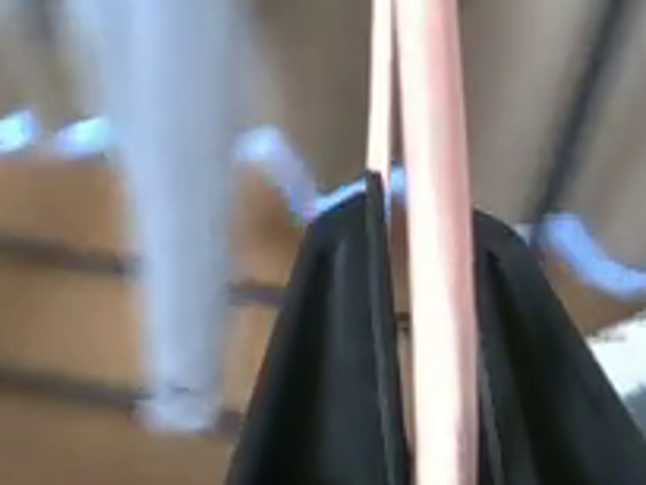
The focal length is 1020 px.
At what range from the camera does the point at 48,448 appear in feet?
3.540

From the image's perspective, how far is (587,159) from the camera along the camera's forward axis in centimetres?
111.5

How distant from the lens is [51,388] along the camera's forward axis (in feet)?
3.631

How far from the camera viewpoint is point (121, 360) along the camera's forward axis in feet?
3.703
